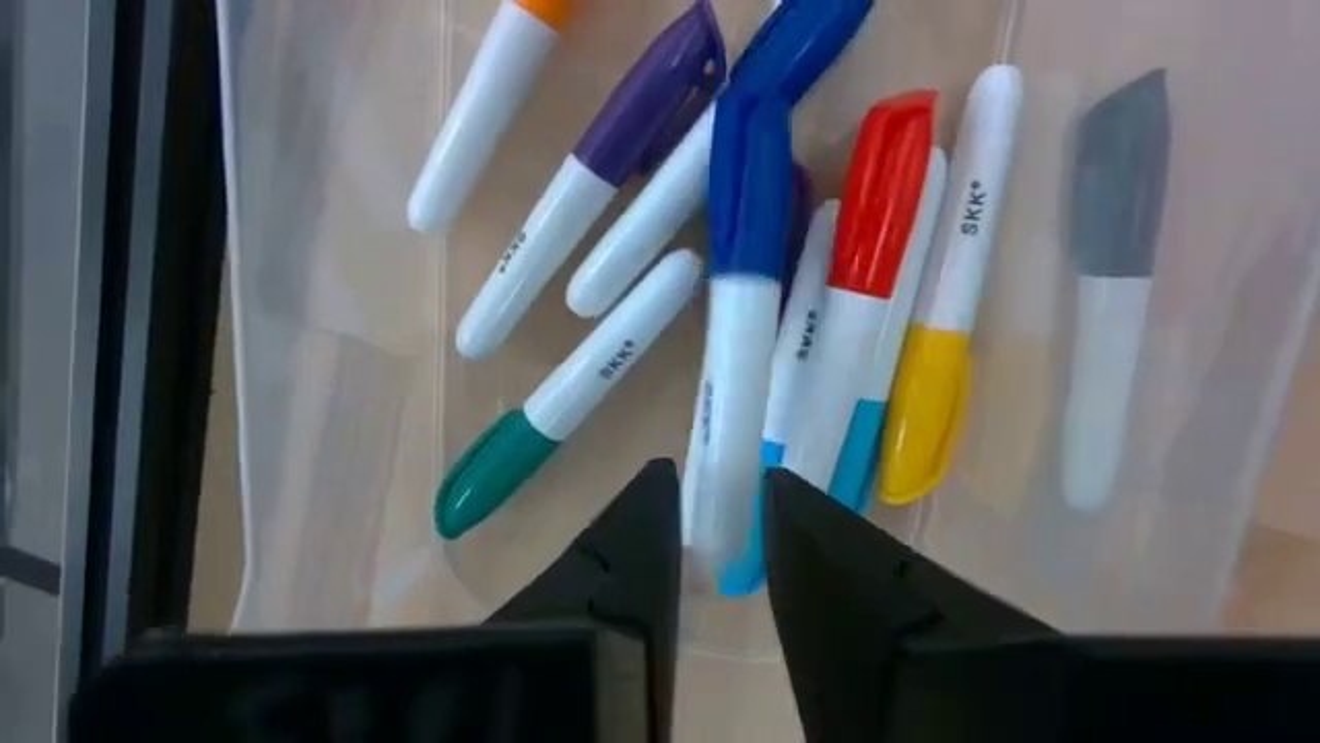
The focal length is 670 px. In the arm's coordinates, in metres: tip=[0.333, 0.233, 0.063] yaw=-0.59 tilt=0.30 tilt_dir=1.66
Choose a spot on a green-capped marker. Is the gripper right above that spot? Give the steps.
Green-capped marker: pixel (572, 420)
Spot straight below the gripper: (730, 485)
Offset right in the picture ≈ -0.036 m
Offset up in the picture ≈ 0.006 m
Picture right, in the arm's axes = (cos(yaw), sin(yaw)) = (cos(-0.59), sin(-0.59)) = (0.831, -0.556)
Picture up, in the arm's axes = (-sin(yaw), cos(yaw)) = (0.556, 0.831)
Move = offset right × picture right + offset up × picture up = -0.036 × (0.831, -0.556) + 0.006 × (0.556, 0.831) = (-0.027, 0.025) m
Goal = tip + move = (0.333, 0.233) + (-0.027, 0.025) = (0.306, 0.258) m
Length of the move = √((-0.027)² + 0.025²) = 0.037 m
Lined up (within 0.02 m)? 0.037 ≥ 0.02, so no
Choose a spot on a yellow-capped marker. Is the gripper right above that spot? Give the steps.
Yellow-capped marker: pixel (947, 292)
Spot straight below the gripper: (730, 485)
Offset right in the picture ≈ 0.040 m
Offset up in the picture ≈ 0.033 m
Picture right, in the arm's axes = (cos(yaw), sin(yaw)) = (cos(-0.59), sin(-0.59)) = (0.831, -0.556)
Picture up, in the arm's axes = (-sin(yaw), cos(yaw)) = (0.556, 0.831)
Move = offset right × picture right + offset up × picture up = 0.040 × (0.831, -0.556) + 0.033 × (0.556, 0.831) = (0.052, 0.005) m
Goal = tip + move = (0.333, 0.233) + (0.052, 0.005) = (0.385, 0.238) m
Length of the move = √(0.052² + 0.005²) = 0.052 m
Lined up (within 0.02 m)? 0.052 ≥ 0.02, so no
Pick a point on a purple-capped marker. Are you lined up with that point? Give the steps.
Purple-capped marker: pixel (588, 174)
Spot straight below the gripper: (730, 485)
Offset right in the picture ≈ -0.031 m
Offset up in the picture ≈ 0.057 m
Picture right, in the arm's axes = (cos(yaw), sin(yaw)) = (cos(-0.59), sin(-0.59)) = (0.831, -0.556)
Picture up, in the arm's axes = (-sin(yaw), cos(yaw)) = (0.556, 0.831)
Move = offset right × picture right + offset up × picture up = -0.031 × (0.831, -0.556) + 0.057 × (0.556, 0.831) = (0.006, 0.065) m
Goal = tip + move = (0.333, 0.233) + (0.006, 0.065) = (0.339, 0.298) m
Length of the move = √(0.006² + 0.065²) = 0.065 m
Lined up (within 0.02 m)? 0.065 ≥ 0.02, so no
